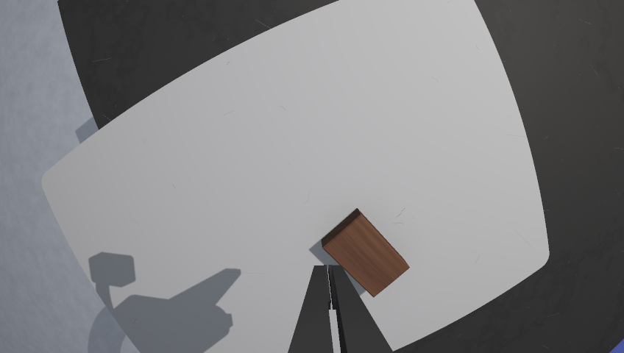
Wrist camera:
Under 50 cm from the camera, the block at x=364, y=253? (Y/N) Y
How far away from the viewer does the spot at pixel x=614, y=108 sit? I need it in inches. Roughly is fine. About 12 in
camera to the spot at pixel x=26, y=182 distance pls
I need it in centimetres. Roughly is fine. About 93 cm
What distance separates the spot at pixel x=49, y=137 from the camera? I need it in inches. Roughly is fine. About 36 in
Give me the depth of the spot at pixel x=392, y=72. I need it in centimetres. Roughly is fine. About 28 cm
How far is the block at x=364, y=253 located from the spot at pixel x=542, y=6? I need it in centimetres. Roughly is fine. About 36 cm
